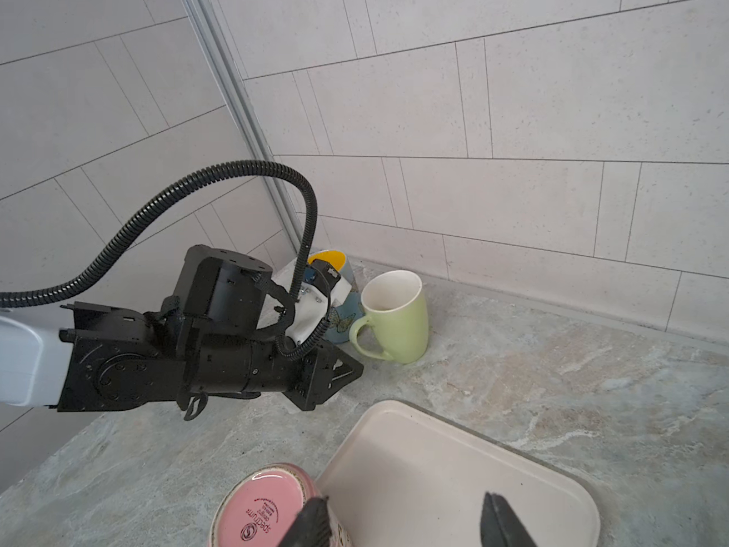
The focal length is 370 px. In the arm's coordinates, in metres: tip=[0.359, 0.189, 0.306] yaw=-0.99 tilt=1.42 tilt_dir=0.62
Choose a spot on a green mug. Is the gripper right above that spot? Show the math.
Green mug: pixel (409, 323)
Where the gripper would land: below the picture
Gap right in the picture ≈ -0.033 m
Gap up in the picture ≈ 0.330 m
Picture right, in the arm's axes = (cos(yaw), sin(yaw)) = (cos(-0.99), sin(-0.99)) = (0.549, -0.836)
Picture up, in the arm's axes = (-sin(yaw), cos(yaw)) = (0.836, 0.549)
Move = gap right × picture right + gap up × picture up = -0.033 × (0.549, -0.836) + 0.330 × (0.836, 0.549) = (0.258, 0.209) m
Target = tip + move = (0.359, 0.189) + (0.258, 0.209) = (0.617, 0.398) m
Distance to move = √(0.258² + 0.209²) = 0.332 m
Lined up (within 0.02 m)? 0.332 ≥ 0.02, so no
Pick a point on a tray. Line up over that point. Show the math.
Tray: pixel (409, 474)
Where the gripper would land: below the picture
Gap right in the picture ≈ -0.052 m
Gap up in the picture ≈ 0.185 m
Picture right, in the arm's axes = (cos(yaw), sin(yaw)) = (cos(-0.99), sin(-0.99)) = (0.549, -0.836)
Picture up, in the arm's axes = (-sin(yaw), cos(yaw)) = (0.836, 0.549)
Move = gap right × picture right + gap up × picture up = -0.052 × (0.549, -0.836) + 0.185 × (0.836, 0.549) = (0.126, 0.145) m
Target = tip + move = (0.359, 0.189) + (0.126, 0.145) = (0.485, 0.334) m
Distance to move = √(0.126² + 0.145²) = 0.192 m
Lined up before moving (within 0.02 m)? 0.192 ≥ 0.02, so no
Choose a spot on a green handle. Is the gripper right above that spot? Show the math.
Green handle: pixel (365, 318)
Where the gripper would land: below the picture
Gap right in the picture ≈ -0.087 m
Gap up in the picture ≈ 0.332 m
Picture right, in the arm's axes = (cos(yaw), sin(yaw)) = (cos(-0.99), sin(-0.99)) = (0.549, -0.836)
Picture up, in the arm's axes = (-sin(yaw), cos(yaw)) = (0.836, 0.549)
Move = gap right × picture right + gap up × picture up = -0.087 × (0.549, -0.836) + 0.332 × (0.836, 0.549) = (0.230, 0.255) m
Target = tip + move = (0.359, 0.189) + (0.230, 0.255) = (0.589, 0.444) m
Distance to move = √(0.230² + 0.255²) = 0.343 m
Lined up (within 0.02 m)? 0.343 ≥ 0.02, so no
